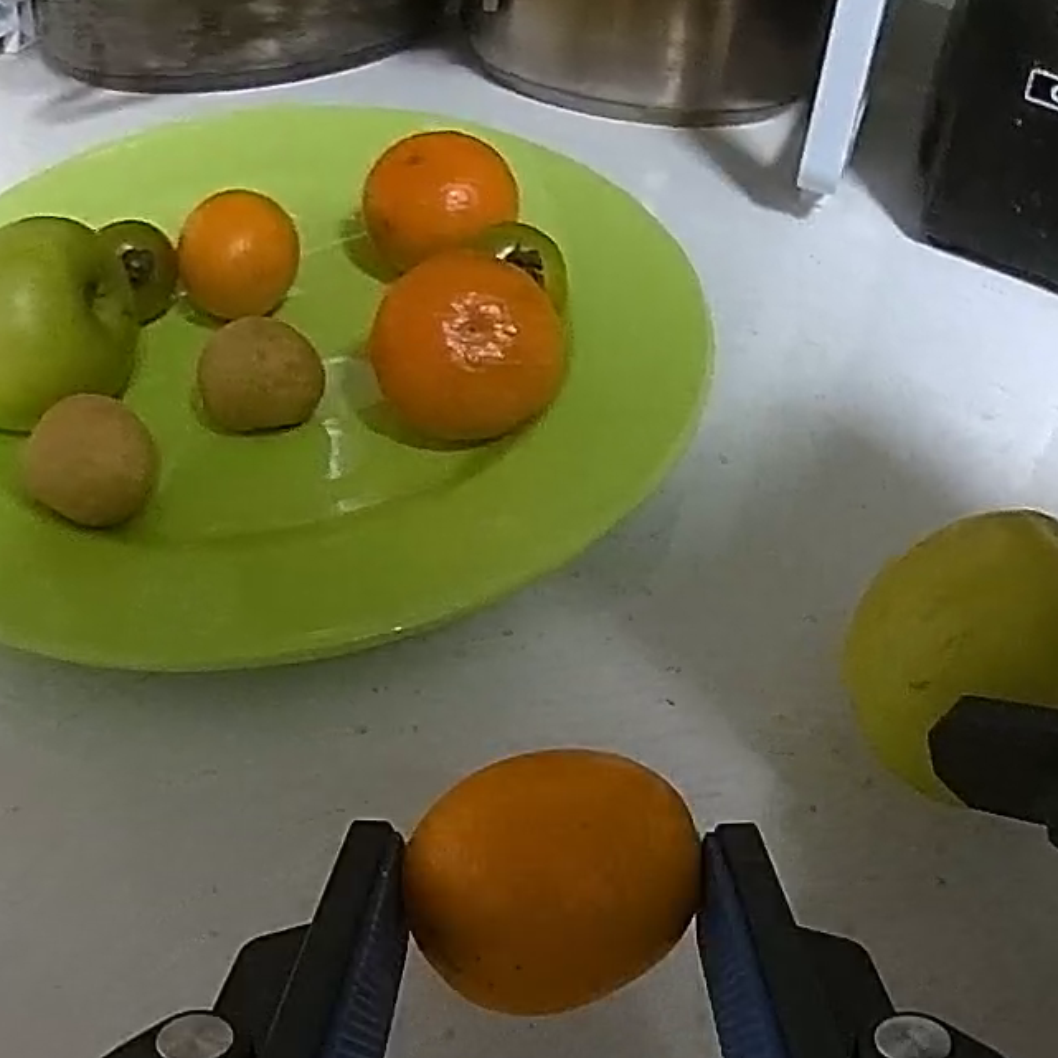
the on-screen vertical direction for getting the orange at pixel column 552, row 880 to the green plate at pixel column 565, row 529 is up
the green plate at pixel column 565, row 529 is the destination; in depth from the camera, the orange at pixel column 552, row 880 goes farther
